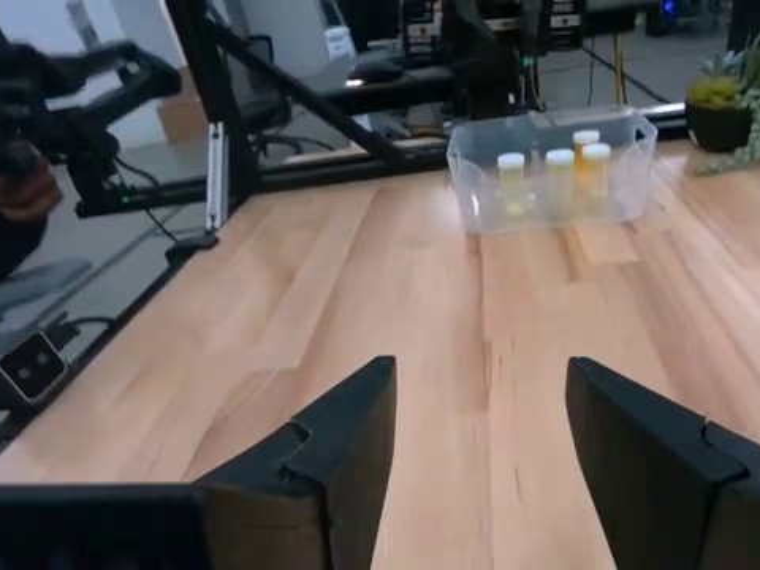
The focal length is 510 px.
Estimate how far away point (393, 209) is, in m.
0.63
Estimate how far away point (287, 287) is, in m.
0.50
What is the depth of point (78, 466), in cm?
32.9
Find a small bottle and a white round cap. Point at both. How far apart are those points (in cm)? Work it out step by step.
Small bottle: at (561, 157), depth ~ 49.6 cm
White round cap: at (512, 160), depth ~ 50.2 cm
Offset across the image ~ 4.7 cm
Depth offset = 50.2 - 49.6 = 0.6 cm
Distance = sqrt(offset across the image**2 + depth offset**2) = sqrt(4.7**2 + 0.6**2) = 4.7 cm
